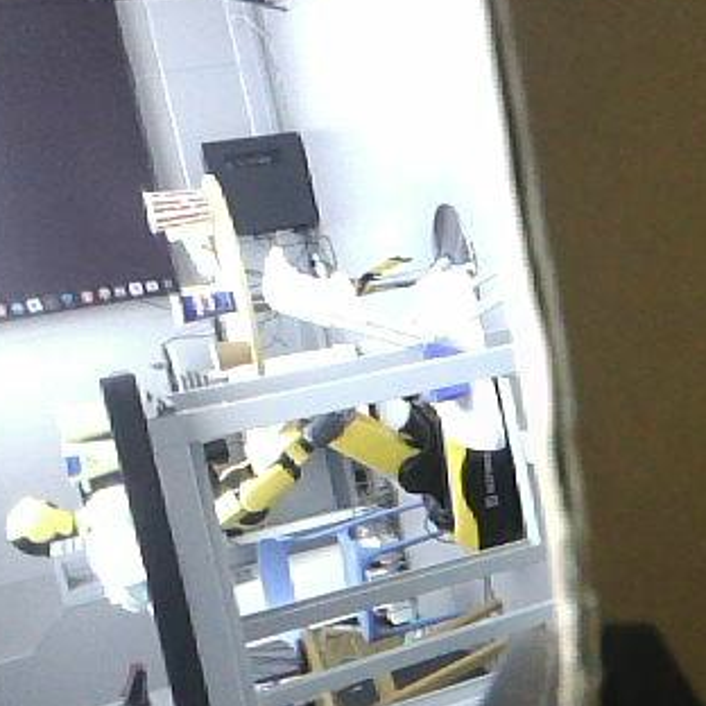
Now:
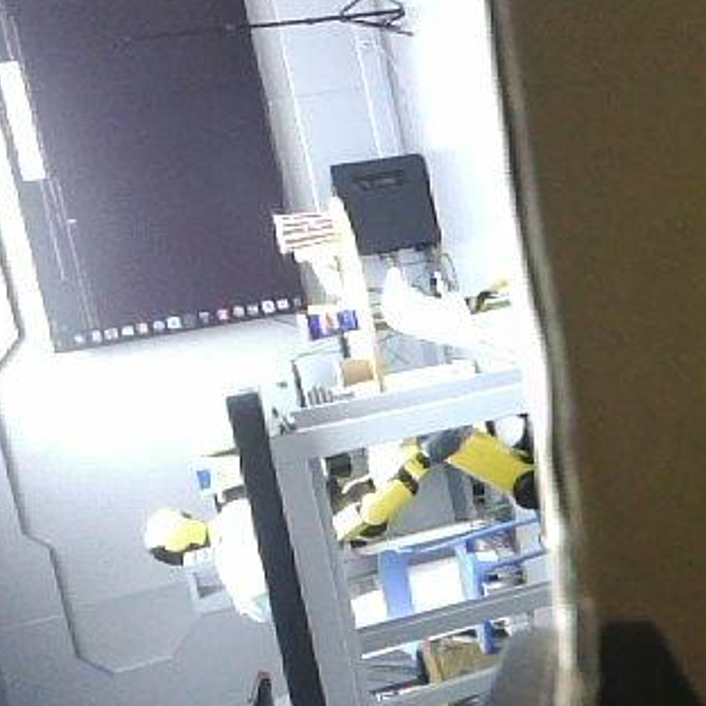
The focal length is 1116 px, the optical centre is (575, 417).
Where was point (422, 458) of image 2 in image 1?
[304, 442]
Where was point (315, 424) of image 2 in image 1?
[195, 407]
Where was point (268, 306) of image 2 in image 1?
[135, 288]
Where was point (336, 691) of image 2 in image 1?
[218, 682]
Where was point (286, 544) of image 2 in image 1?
[166, 531]
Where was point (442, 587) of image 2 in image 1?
[323, 574]
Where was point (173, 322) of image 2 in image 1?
[33, 304]
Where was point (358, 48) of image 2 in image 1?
[230, 23]
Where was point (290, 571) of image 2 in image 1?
[170, 559]
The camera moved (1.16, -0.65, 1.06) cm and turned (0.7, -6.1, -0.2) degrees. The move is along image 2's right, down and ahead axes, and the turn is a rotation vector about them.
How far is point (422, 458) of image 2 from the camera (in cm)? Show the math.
Match in image 1: (304, 442)
Lens distortion: small
Without the rotation = (304, 442) rotated by (-0.7, 6.1, 0.2) degrees = (427, 454)
Shift in x = 427 - 422 = 5 px, too small to triangulate
Depth by eye ≈ 380.6 cm
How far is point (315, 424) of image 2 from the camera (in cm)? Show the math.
Match in image 1: (195, 407)
Lens distortion: small
Without the rotation = (195, 407) rotated by (-0.7, 6.1, 0.2) degrees = (323, 420)
Shift in x = 323 - 315 = 8 px, too small to triangulate
Depth by eye ≈ 189.6 cm
